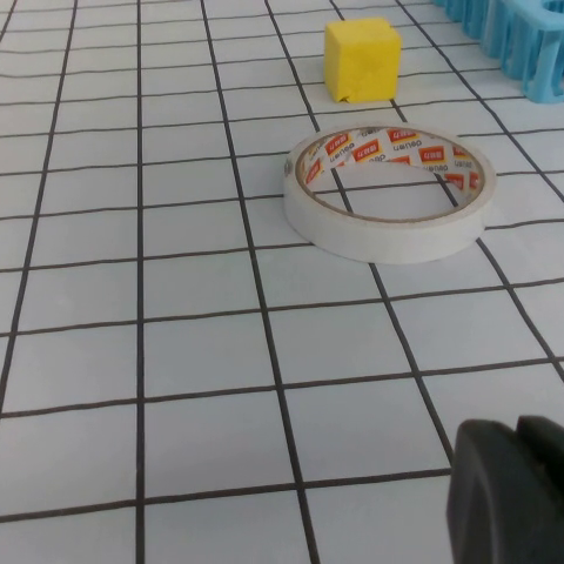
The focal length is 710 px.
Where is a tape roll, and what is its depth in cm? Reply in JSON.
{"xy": [355, 235], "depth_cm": 30.9}
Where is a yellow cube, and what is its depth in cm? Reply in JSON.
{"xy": [363, 47], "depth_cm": 41.4}
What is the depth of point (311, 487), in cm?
22.6
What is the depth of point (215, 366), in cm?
26.8
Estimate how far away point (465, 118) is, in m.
0.416
